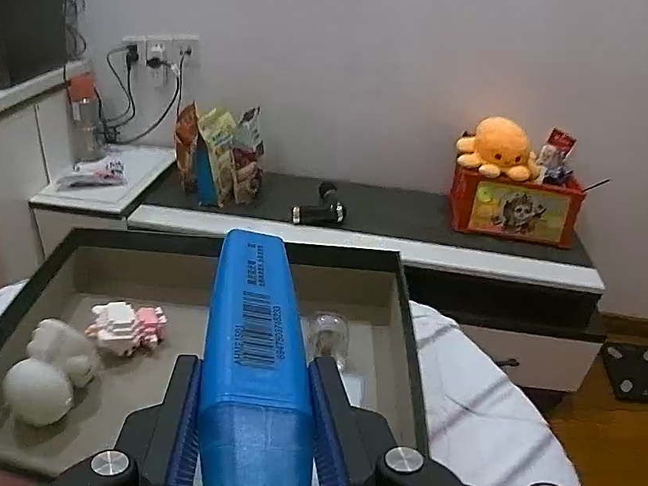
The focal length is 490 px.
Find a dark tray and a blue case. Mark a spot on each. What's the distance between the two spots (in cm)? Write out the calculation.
Dark tray: at (408, 341), depth ≈ 29.4 cm
Blue case: at (258, 365), depth ≈ 10.9 cm
Difference across the image ≈ 10.2 cm
Depth difference = 29.4 − 10.9 = 18.5 cm
Straight-line distance = √(difference across the image² + depth difference²) = √(10.2² + 18.5²) = 21.1 cm
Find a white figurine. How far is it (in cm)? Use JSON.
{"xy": [49, 373], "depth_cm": 28.1}
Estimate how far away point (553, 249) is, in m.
1.04
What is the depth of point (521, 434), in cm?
27.7
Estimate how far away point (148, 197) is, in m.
1.25
